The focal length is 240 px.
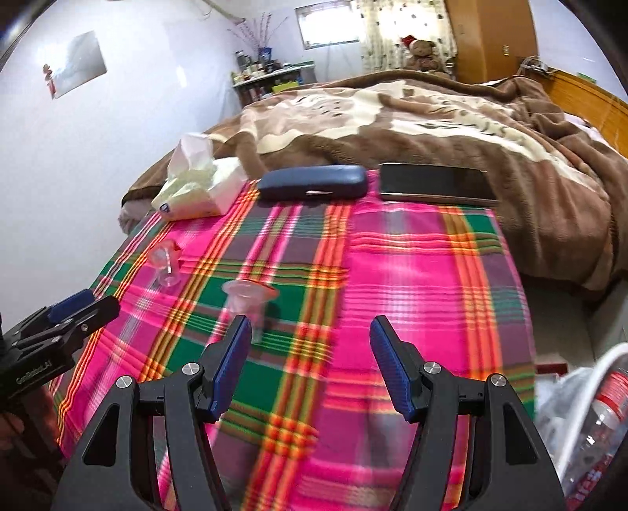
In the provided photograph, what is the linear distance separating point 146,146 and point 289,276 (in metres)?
1.544

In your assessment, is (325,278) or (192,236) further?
(192,236)

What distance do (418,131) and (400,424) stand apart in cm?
57.7

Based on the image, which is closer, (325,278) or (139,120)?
(325,278)

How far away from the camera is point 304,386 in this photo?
0.148m

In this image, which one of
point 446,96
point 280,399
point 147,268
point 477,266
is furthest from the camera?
point 446,96

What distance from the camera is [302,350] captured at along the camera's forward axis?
6.60 inches

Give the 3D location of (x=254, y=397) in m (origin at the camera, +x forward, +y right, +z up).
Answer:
(0.149, -0.037, -0.096)

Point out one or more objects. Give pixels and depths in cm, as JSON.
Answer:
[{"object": "plaid cloth", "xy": [412, 275], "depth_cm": 18.9}]

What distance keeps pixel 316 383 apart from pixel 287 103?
1.281 meters

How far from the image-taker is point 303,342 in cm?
17.2

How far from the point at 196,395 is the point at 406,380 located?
0.228 feet

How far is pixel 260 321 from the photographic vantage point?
0.188 meters

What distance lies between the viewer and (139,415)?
5.3cm

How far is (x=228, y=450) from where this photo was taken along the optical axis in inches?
4.81

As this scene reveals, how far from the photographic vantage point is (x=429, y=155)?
1.281ft

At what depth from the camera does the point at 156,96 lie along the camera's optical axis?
1097mm

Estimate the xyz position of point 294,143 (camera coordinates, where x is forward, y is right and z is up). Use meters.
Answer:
(0.511, -0.031, 0.270)
